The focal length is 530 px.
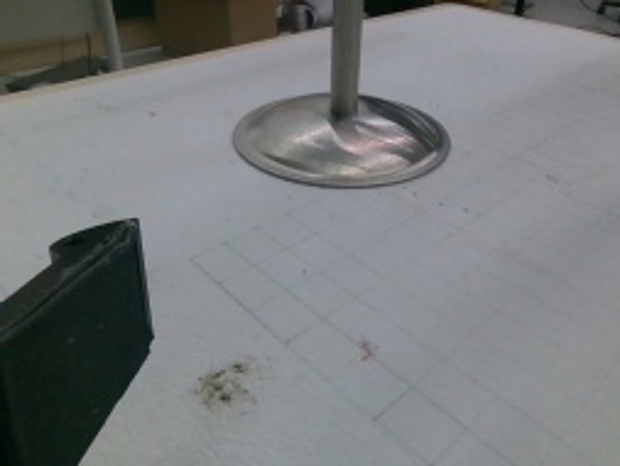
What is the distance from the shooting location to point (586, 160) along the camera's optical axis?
13.65 inches

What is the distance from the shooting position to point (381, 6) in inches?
108.31

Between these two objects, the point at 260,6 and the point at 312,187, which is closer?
the point at 312,187

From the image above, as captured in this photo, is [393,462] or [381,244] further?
[381,244]

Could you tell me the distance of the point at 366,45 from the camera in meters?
0.564

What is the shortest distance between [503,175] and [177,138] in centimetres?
21.8

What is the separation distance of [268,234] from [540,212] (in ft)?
0.502

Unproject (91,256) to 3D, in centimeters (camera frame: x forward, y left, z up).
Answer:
(8.2, 3.3, -0.3)

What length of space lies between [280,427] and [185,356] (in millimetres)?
50

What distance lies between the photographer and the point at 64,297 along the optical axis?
74mm

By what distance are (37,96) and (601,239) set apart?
0.416m

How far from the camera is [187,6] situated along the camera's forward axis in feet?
7.611

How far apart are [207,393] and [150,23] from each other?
104.09 inches

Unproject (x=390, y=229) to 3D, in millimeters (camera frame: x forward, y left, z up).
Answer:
(279, -43, 2)

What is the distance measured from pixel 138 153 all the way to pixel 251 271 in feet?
0.481

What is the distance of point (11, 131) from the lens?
375mm

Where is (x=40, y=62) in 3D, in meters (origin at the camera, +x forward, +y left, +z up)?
(2.255, 1.122, 0.712)

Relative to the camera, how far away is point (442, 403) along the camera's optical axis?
191 mm

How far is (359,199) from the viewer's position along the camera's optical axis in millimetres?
304

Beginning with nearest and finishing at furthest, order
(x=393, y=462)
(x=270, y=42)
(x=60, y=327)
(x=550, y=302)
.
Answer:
(x=60, y=327) < (x=393, y=462) < (x=550, y=302) < (x=270, y=42)

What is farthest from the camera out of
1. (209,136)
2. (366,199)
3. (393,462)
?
(209,136)

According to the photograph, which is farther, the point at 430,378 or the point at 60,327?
the point at 430,378

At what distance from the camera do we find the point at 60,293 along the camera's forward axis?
7.3 cm
